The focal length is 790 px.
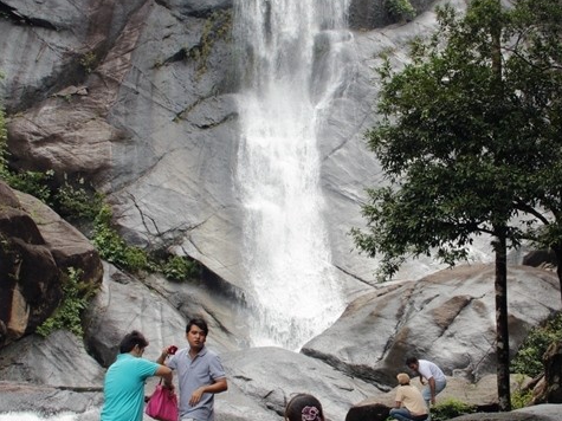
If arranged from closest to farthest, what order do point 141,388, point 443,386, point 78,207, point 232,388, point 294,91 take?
point 141,388 < point 443,386 < point 232,388 < point 78,207 < point 294,91

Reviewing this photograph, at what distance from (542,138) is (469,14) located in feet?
8.88

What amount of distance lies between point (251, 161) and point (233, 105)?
8.75 ft

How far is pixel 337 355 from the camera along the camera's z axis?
19.3 meters

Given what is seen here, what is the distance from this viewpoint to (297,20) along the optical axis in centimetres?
3141

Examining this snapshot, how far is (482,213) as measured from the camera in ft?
41.3

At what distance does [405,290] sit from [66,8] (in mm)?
16697

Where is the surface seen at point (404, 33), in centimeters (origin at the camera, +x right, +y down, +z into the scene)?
(504, -725, 3225)

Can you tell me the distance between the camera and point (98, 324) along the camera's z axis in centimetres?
2013

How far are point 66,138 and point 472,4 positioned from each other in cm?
1576

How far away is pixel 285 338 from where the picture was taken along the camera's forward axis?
890 inches

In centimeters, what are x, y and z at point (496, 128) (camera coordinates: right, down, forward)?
(363, -139, 1328)

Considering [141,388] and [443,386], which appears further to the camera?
[443,386]

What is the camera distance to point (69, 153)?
25682 millimetres

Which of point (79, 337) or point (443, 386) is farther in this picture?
point (79, 337)

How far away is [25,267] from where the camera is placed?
1836cm

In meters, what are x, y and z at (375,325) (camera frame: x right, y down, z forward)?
(2.44, 2.97, 20.32)

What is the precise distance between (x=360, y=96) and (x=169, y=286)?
11534 mm

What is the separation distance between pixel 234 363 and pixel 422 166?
6.79 m

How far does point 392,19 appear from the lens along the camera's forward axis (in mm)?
32685

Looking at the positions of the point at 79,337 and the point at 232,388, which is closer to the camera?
the point at 232,388

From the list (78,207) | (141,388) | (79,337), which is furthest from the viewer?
(78,207)

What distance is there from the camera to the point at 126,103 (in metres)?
27.9
